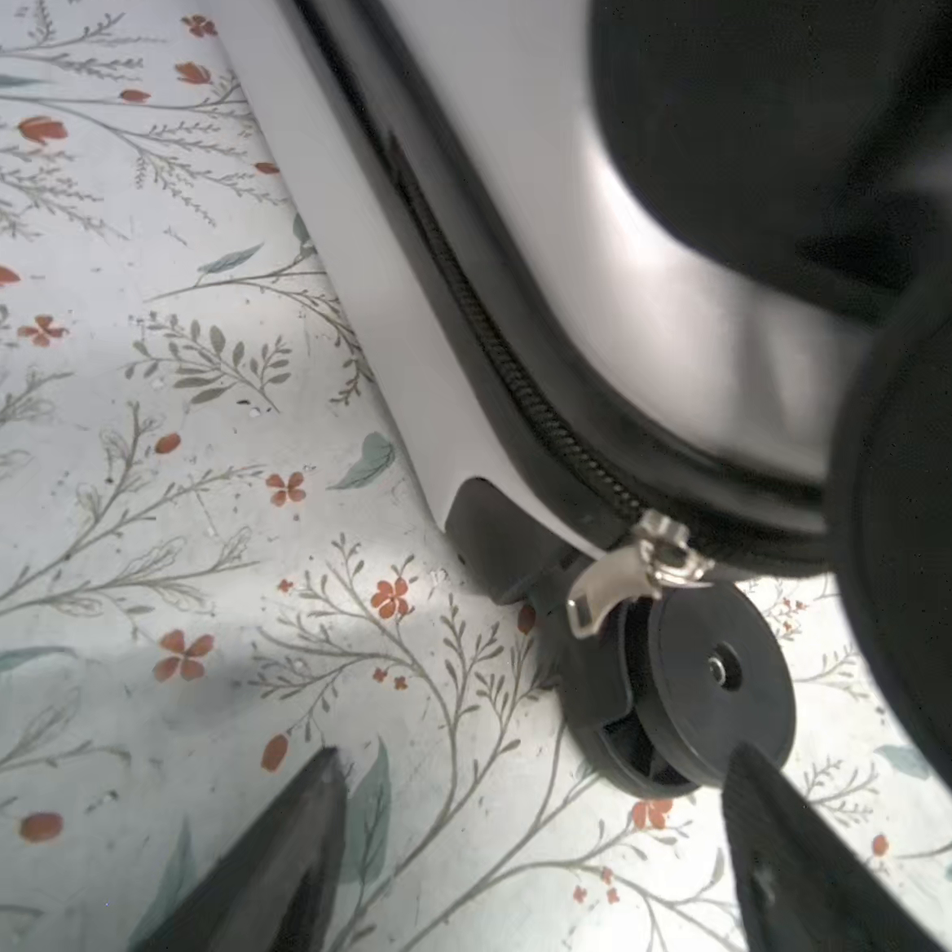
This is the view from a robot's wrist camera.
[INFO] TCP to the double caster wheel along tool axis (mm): 46
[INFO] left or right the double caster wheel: right
